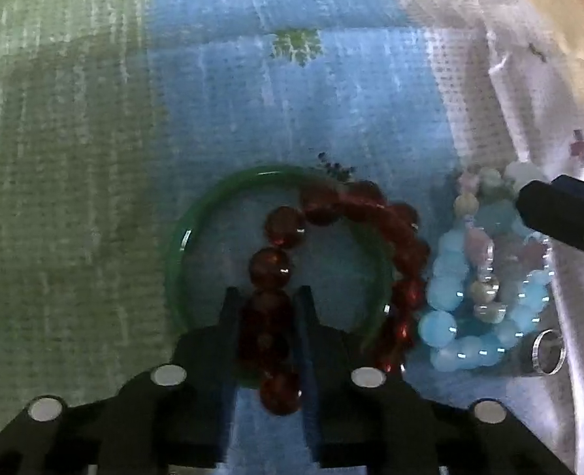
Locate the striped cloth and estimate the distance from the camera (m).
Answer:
(64, 68), 0.126 m

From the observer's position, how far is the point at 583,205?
0.353 feet

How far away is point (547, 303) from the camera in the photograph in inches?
5.54

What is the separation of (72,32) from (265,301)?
0.130m

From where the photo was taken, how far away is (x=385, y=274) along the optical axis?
129 mm

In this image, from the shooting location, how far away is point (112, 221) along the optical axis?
0.389 feet

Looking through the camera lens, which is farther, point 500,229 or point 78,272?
point 500,229

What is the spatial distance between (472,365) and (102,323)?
0.401 ft

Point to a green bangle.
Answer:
[191, 227]

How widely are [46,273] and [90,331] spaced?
0.024m

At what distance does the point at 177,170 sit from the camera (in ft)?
0.417

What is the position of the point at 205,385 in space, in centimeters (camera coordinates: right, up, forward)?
(-1.8, -3.2, 8.0)

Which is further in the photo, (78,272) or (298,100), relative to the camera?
(298,100)

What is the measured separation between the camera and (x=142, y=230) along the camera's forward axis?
0.395ft

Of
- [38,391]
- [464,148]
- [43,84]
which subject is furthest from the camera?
[464,148]

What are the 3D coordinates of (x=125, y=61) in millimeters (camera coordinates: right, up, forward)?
(-62, 65, 131)

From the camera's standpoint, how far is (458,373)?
0.128 metres

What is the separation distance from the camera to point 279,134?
13.7 centimetres

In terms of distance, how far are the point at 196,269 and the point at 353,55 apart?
0.103 m
